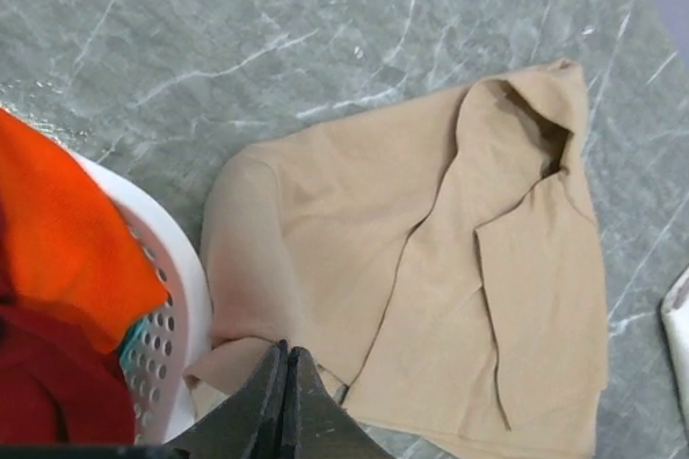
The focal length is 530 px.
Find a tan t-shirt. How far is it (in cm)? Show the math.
Location: (464, 265)
Endpoints: (397, 105), (397, 429)
Size in pixels = 429 - 105 = 324 px
Physical size ≈ 24.5 cm
Depth = focal length · physical size / size in pixels = 530 · 24.5 / 324 = 40.1 cm
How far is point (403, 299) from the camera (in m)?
0.404
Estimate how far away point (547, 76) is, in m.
0.395
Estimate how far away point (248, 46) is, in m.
0.321
